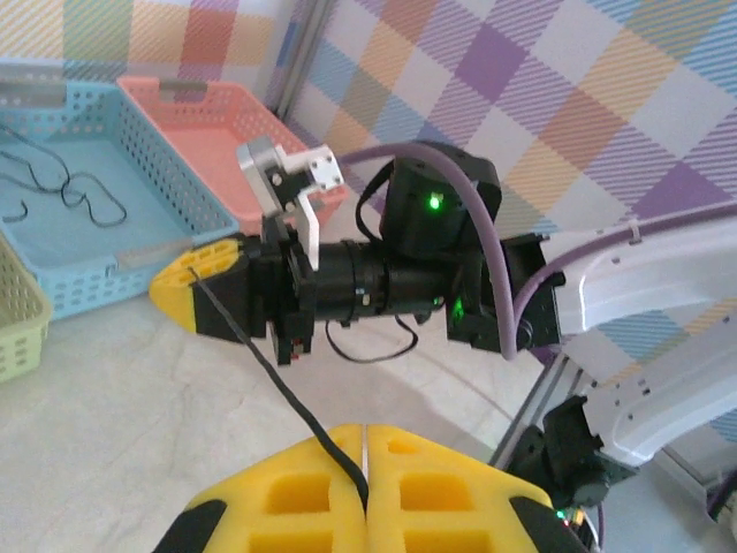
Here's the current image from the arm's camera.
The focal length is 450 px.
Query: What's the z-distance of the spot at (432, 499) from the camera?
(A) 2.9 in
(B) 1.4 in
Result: A
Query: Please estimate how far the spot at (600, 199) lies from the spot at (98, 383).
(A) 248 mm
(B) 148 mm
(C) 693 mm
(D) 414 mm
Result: C
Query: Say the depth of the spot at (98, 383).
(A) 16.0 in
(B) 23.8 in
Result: A
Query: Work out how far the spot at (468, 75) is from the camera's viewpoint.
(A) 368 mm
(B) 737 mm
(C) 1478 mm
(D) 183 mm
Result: B
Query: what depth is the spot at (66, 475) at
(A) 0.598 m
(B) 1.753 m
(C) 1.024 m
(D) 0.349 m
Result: D
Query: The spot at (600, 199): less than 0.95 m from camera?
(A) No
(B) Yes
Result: B
